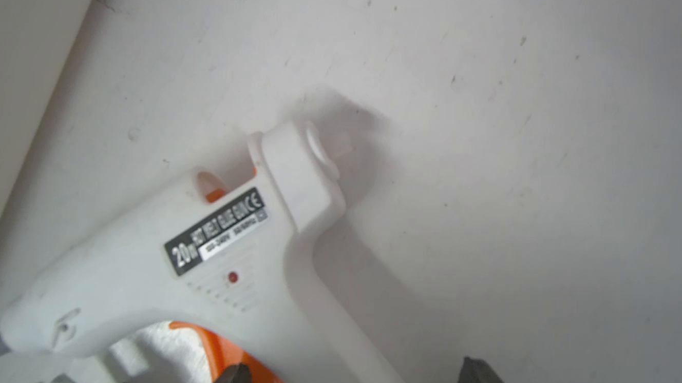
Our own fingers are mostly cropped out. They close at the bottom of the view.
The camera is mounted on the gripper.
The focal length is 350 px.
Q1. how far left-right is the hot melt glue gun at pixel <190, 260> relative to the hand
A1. Left: 0.036 metres.

